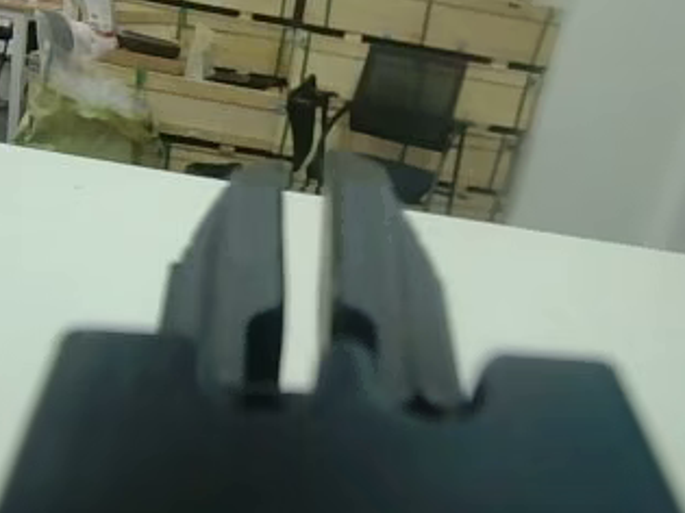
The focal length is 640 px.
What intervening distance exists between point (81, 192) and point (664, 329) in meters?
0.490

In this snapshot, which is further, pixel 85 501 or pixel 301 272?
pixel 301 272

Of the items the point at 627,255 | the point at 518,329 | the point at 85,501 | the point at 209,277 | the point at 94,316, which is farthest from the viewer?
the point at 627,255

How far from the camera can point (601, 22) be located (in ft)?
8.123

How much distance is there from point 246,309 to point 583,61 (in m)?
2.788

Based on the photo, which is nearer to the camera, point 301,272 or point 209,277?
point 209,277

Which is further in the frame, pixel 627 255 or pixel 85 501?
pixel 627 255

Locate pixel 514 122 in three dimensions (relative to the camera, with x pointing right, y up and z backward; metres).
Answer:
(0.740, 0.580, -2.799)

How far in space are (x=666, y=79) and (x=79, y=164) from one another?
2449 millimetres

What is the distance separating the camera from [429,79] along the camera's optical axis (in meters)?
2.490

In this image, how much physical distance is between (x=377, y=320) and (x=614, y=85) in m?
2.781

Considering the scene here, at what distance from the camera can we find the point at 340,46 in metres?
2.892

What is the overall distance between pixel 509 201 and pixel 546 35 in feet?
2.346

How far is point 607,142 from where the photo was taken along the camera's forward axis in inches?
102.21

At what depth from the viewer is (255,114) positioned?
9.927ft

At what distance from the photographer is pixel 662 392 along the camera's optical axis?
15.83 inches

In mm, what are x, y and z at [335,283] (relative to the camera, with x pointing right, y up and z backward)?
(-1, -3, -80)

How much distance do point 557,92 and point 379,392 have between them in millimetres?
2821

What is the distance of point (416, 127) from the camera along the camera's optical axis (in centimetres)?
255.3

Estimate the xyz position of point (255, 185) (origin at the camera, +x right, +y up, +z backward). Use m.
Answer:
(-0.014, 0.011, -0.103)

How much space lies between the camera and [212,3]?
113.67 inches

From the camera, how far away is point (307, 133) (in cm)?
264.2

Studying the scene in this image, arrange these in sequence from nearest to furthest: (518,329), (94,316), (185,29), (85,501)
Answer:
(85,501) → (94,316) → (518,329) → (185,29)
